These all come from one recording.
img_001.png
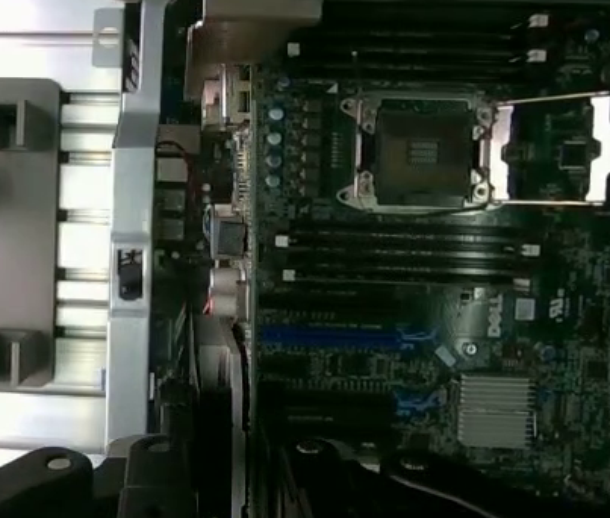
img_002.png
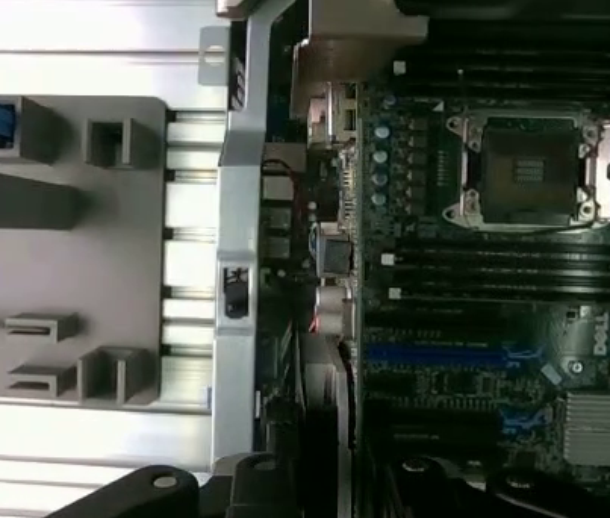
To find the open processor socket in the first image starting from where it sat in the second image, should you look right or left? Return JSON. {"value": "left"}
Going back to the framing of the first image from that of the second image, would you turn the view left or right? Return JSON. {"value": "right"}
